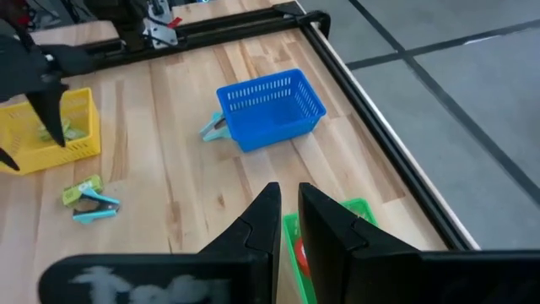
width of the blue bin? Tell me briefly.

About 15.6 cm across.

